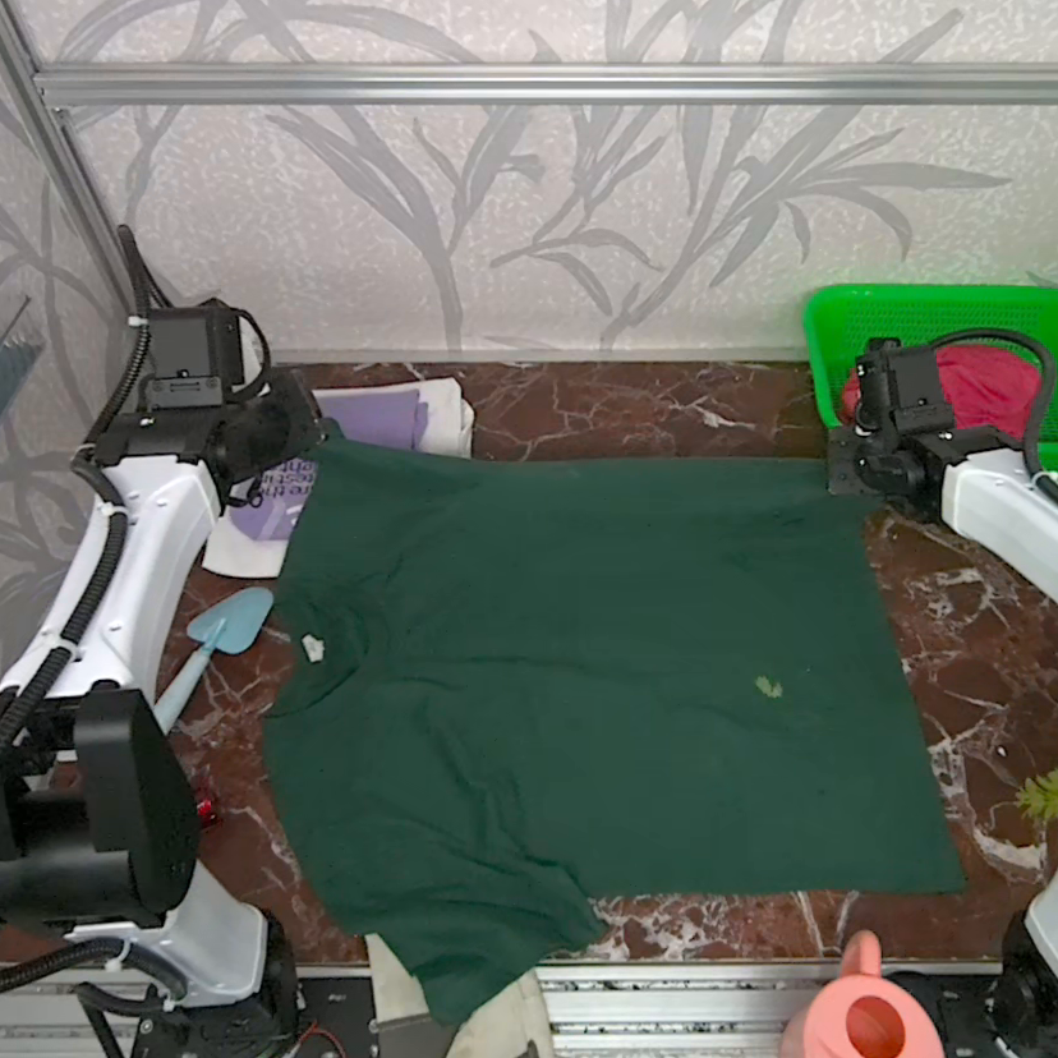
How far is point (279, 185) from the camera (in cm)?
108.1
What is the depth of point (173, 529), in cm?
56.0
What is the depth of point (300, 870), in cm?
83.2
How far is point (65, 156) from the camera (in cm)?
101.4
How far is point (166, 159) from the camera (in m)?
1.057
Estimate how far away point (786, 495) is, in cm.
103.4
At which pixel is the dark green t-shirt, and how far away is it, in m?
(472, 759), 0.891 m
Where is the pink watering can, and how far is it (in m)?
(864, 1056), 0.637 m
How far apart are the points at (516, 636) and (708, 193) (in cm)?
55.4
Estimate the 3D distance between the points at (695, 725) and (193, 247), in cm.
80.8
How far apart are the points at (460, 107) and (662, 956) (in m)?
0.848
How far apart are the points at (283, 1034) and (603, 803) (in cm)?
31.7
